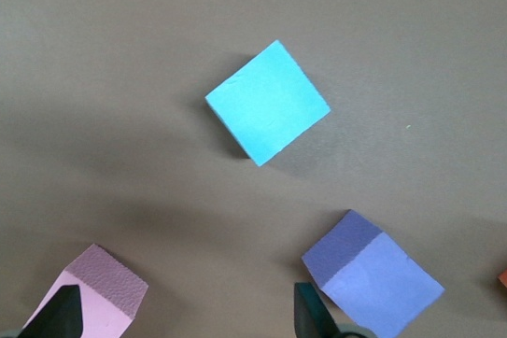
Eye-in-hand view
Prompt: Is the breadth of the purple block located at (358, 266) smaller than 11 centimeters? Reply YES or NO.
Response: YES

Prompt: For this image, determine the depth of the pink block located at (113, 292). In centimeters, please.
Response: approx. 26.3 centimeters

